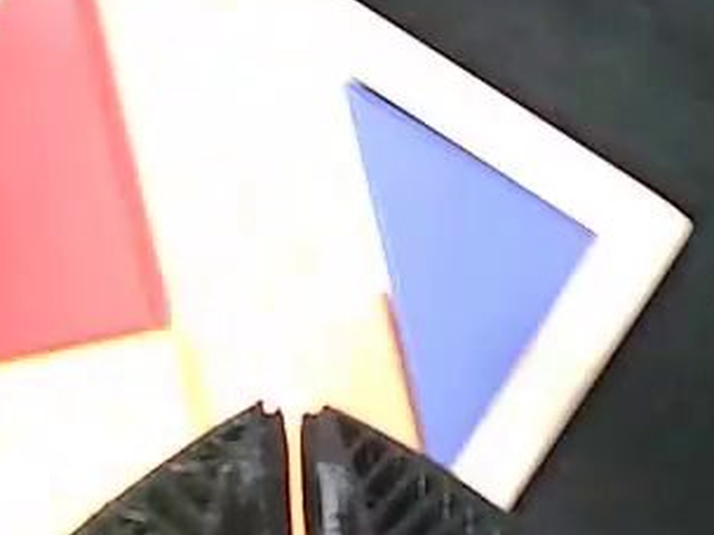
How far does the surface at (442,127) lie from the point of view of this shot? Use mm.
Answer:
176
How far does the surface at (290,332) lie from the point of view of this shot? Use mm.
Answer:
179
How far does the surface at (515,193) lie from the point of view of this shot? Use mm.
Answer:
174
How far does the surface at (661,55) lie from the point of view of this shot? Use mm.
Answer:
178
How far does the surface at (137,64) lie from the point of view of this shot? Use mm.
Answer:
182
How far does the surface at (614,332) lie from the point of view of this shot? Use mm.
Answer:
175
